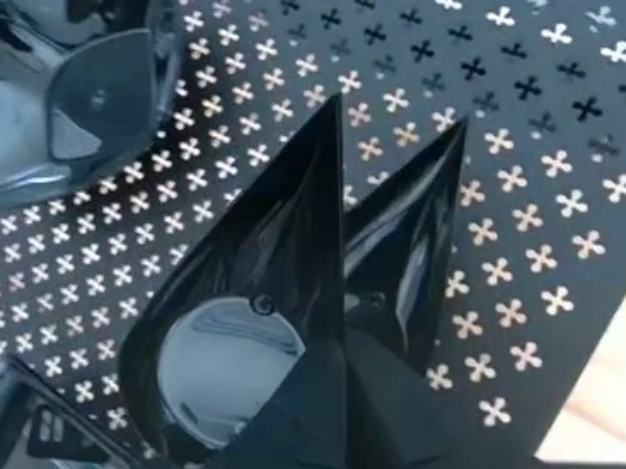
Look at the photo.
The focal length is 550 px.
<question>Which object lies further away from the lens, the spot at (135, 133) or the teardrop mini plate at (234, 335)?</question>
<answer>the spot at (135, 133)</answer>
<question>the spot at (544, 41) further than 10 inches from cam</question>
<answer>no</answer>
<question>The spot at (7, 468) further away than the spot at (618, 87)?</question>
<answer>yes</answer>
